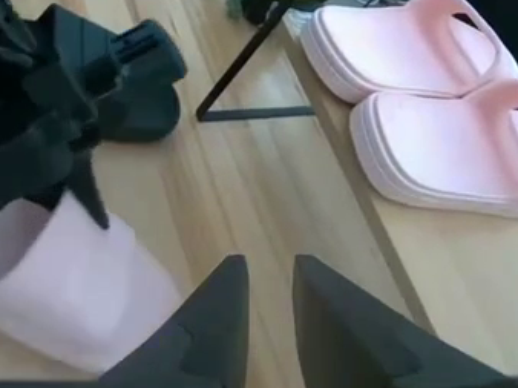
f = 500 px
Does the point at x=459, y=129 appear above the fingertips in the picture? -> Yes
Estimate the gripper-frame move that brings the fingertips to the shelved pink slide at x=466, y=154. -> 16.2 cm to the right, 5.1 cm down, 25.0 cm forward
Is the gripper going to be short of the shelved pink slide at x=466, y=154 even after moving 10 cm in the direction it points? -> Yes
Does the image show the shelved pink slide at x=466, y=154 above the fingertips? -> Yes
